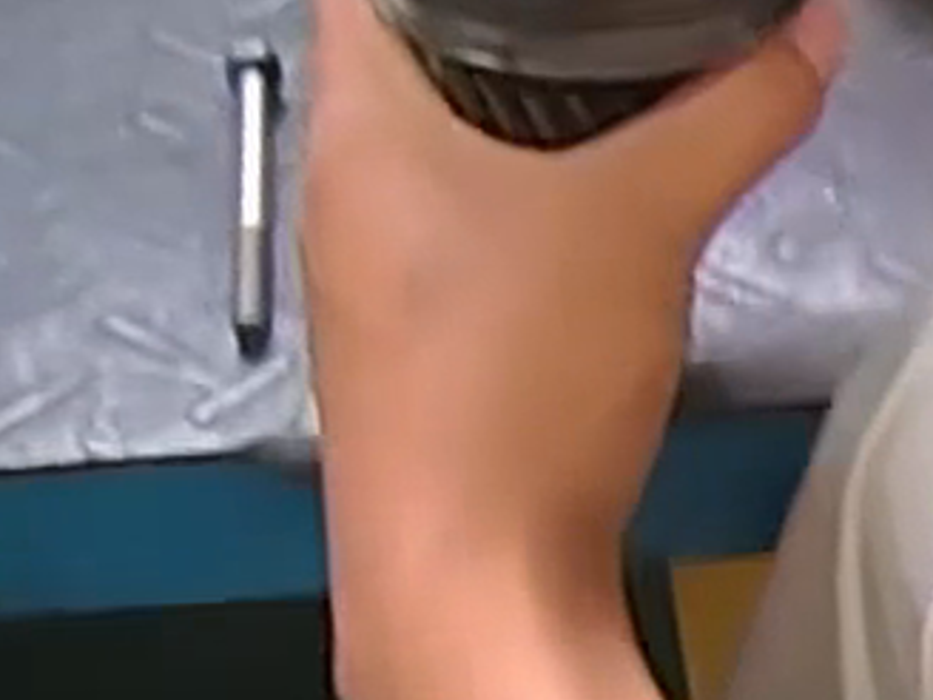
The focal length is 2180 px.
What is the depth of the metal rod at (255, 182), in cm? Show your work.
Endpoints: (253, 38), (253, 365)
True size ~ 7.1 cm
Size in pixels = 365 - 38 = 327 px
Depth = focal length * true size / size in pixels = 2180 * 7.1 / 327 = 47.3 cm
